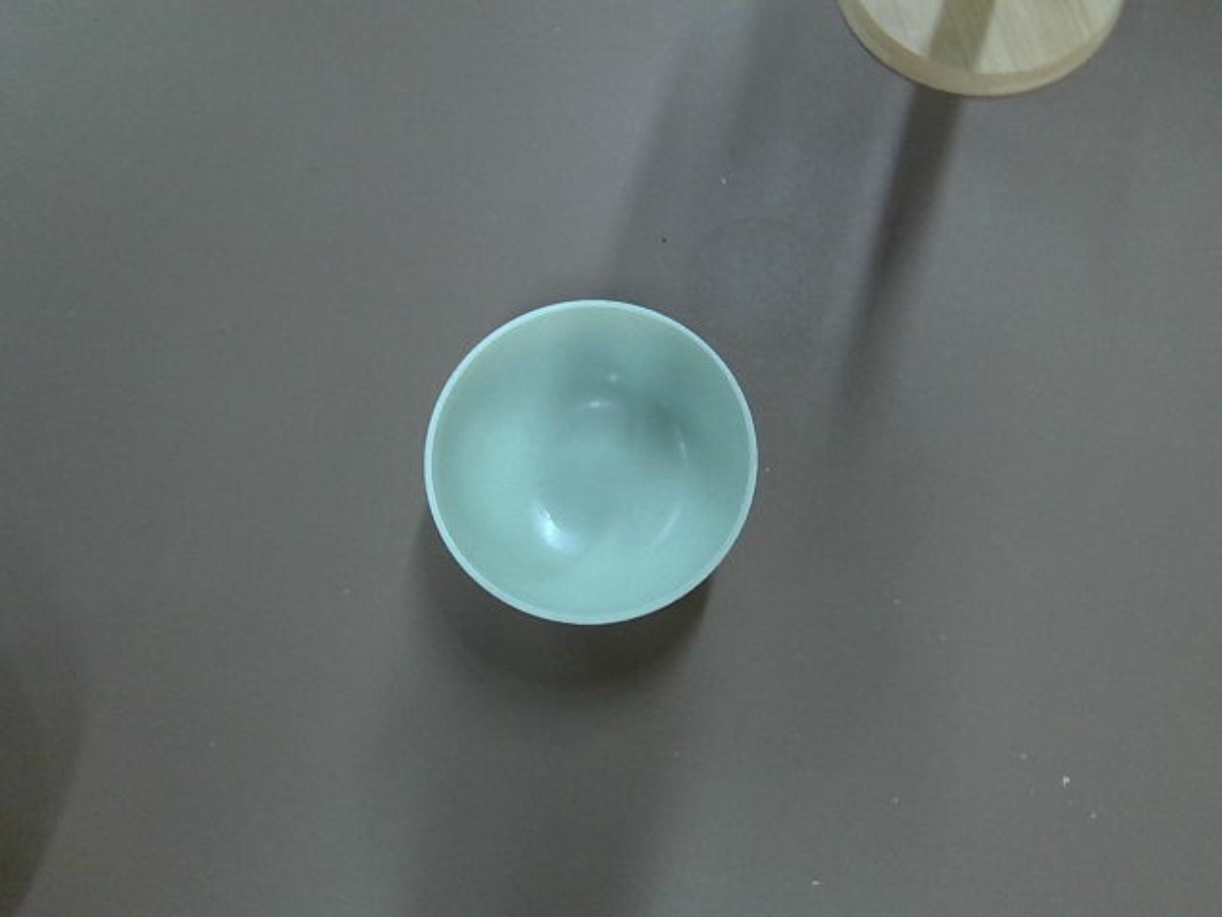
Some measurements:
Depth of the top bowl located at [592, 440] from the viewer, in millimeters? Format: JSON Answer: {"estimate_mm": 415}
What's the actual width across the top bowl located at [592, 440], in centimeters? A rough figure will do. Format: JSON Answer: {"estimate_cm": 14}
